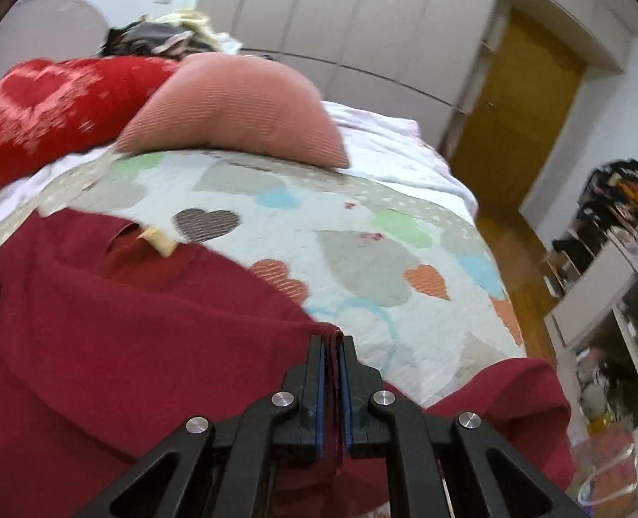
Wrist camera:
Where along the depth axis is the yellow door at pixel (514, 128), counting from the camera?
Approx. 6.4 feet.

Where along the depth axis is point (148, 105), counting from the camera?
Approx. 1.2 feet.

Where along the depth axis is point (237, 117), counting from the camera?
Approx. 1.3 feet.

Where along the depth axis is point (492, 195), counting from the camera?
Approx. 8.0 feet.

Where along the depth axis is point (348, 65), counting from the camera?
Approx. 5.0 feet.

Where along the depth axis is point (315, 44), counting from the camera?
Approx. 4.8 feet.

